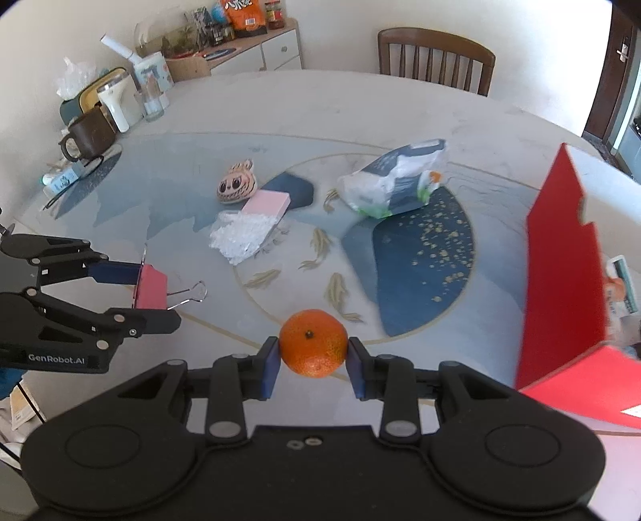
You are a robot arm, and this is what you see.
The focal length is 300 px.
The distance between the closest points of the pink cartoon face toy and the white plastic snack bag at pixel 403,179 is 89 mm.
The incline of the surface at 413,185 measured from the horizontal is 87°.
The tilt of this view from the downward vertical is 36°.
